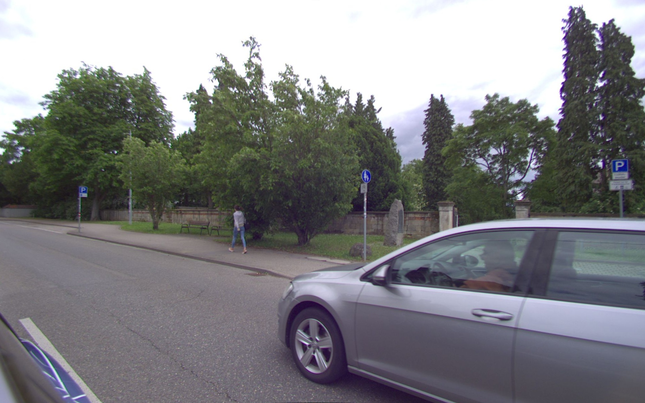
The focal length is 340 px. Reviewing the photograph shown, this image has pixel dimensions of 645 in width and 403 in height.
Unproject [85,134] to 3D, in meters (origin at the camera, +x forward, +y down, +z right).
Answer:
(37.70, -7.22, -26.11)

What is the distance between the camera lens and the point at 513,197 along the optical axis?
38.5m

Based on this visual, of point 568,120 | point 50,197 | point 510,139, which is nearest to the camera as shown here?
point 568,120

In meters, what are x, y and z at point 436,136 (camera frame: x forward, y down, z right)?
(51.98, -9.70, 18.53)

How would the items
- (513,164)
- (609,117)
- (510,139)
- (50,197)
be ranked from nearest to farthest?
(609,117) < (510,139) < (513,164) < (50,197)

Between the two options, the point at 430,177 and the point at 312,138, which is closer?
the point at 312,138

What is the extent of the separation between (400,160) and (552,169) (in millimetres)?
21317

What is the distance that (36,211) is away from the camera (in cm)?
5559

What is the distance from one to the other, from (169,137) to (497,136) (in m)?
37.8

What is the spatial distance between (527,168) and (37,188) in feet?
197

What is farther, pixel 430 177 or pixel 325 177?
pixel 430 177

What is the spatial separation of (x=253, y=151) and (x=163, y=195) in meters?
12.4

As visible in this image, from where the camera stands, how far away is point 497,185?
39.0 metres

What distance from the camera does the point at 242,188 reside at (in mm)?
11736

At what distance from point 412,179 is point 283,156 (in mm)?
10697

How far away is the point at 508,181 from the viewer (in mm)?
39400

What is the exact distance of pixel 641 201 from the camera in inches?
1018

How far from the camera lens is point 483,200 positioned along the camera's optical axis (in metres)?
38.1

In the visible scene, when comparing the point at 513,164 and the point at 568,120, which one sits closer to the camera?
the point at 568,120

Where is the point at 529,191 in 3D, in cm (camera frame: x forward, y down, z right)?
(3645, -94, 2306)

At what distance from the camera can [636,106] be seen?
88.2ft

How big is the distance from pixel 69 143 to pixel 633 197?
166ft

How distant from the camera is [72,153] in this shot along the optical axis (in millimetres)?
33957
